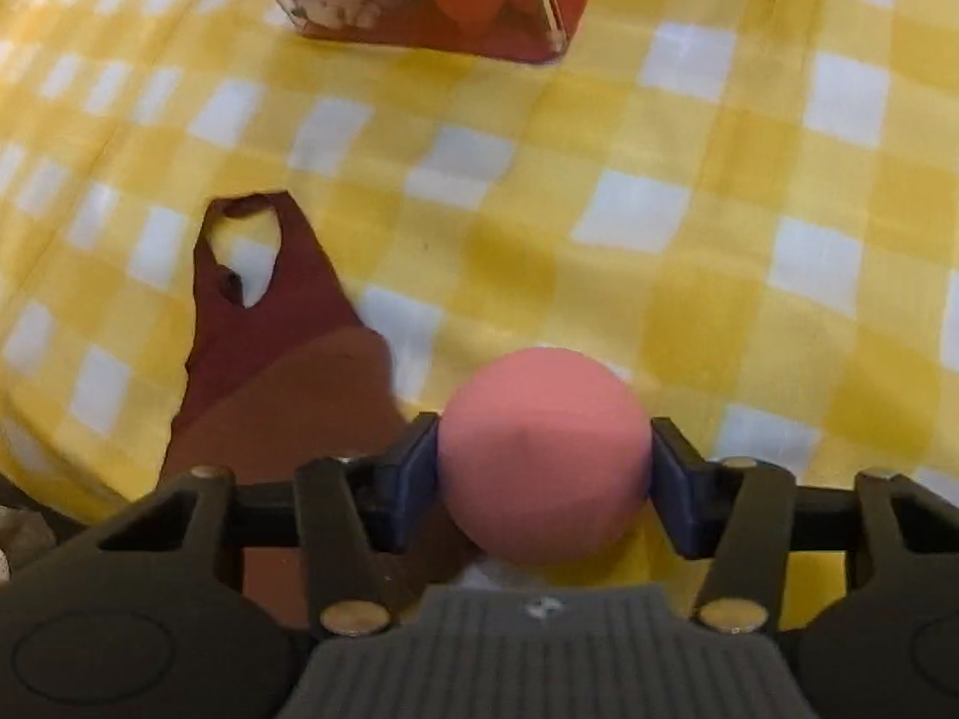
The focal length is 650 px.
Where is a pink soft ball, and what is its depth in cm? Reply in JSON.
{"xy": [544, 443], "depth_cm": 12.4}
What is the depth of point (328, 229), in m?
0.198
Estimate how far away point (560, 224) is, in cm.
18.3
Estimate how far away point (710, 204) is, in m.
0.177
